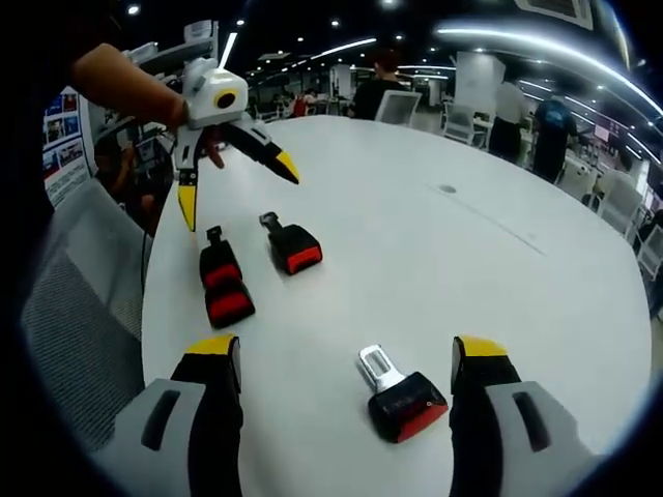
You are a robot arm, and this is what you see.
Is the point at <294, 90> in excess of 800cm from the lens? No
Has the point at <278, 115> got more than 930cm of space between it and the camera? No
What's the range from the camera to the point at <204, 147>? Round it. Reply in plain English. The camera is 24cm from the point at <204, 147>.
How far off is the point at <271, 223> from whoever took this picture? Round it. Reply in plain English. The depth is 34cm.
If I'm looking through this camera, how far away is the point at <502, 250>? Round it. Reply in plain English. 28cm, roughly.
